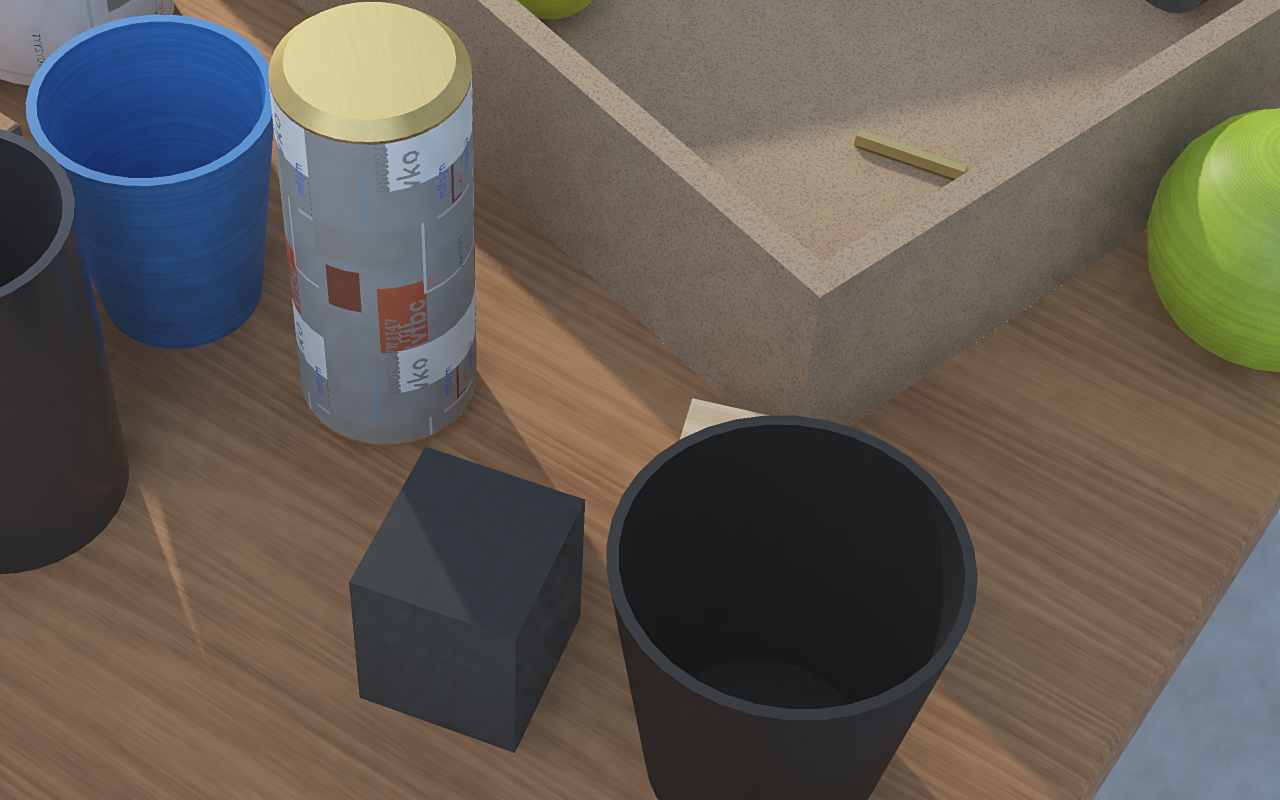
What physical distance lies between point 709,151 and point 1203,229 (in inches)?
6.76

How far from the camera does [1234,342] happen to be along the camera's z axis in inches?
27.49

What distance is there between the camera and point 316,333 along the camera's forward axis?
662 millimetres

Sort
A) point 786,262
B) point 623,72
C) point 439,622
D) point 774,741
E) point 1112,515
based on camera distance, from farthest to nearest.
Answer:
1. point 623,72
2. point 1112,515
3. point 786,262
4. point 439,622
5. point 774,741

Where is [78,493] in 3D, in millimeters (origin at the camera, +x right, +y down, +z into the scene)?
(-157, 26, 652)

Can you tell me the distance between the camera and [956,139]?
78.6cm

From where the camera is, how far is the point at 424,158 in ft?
1.986

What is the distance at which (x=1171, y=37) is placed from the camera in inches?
32.43

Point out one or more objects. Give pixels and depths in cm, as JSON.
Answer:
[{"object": "block", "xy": [468, 598], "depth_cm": 59.6}]

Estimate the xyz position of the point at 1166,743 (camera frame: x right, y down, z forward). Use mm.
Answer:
(390, 255, 1727)

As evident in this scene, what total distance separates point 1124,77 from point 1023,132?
0.088 meters

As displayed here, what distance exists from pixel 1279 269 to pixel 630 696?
0.226m

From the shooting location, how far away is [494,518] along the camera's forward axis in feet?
2.010

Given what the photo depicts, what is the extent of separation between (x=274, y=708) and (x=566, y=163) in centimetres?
19.3

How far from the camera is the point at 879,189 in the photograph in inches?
30.30

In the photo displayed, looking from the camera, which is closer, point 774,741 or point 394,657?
point 774,741

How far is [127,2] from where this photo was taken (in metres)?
0.768

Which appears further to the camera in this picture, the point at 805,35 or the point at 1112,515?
the point at 805,35
